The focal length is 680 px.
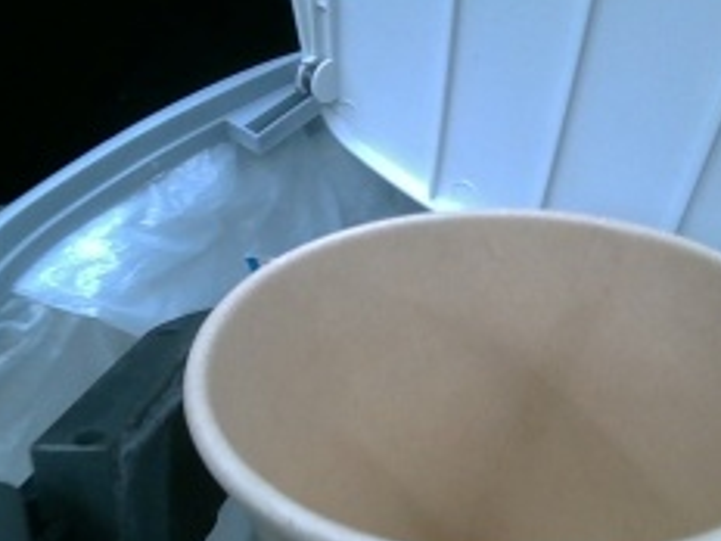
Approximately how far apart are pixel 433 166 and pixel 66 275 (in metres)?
0.096

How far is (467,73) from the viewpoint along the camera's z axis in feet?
0.538

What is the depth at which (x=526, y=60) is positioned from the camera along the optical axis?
0.497ft

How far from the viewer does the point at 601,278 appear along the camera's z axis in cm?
10.3

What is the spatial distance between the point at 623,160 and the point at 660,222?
17mm

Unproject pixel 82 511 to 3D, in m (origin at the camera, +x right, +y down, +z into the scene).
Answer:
(-0.027, 0.023, 0.067)

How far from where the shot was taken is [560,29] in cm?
14.2

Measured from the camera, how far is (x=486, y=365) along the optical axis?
0.121m

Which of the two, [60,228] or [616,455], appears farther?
[60,228]

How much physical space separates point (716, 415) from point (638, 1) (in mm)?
84

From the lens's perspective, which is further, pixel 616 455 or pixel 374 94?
pixel 374 94

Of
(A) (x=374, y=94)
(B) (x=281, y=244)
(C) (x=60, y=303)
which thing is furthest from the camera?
(B) (x=281, y=244)

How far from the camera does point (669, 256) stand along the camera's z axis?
9.1 cm

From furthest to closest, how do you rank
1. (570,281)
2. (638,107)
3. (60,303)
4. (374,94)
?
1. (374,94)
2. (60,303)
3. (638,107)
4. (570,281)

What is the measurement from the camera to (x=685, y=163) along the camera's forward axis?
0.452 feet

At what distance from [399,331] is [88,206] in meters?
0.096

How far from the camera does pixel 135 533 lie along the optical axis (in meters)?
0.068

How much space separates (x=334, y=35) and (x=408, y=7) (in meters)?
0.027

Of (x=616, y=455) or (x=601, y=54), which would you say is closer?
(x=616, y=455)

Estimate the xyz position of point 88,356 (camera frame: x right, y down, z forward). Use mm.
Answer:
(-65, 21, 169)

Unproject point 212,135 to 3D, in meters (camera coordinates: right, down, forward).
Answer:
(-0.039, -0.036, 0.188)

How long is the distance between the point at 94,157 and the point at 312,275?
10.0 centimetres

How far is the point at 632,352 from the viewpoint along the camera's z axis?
101mm
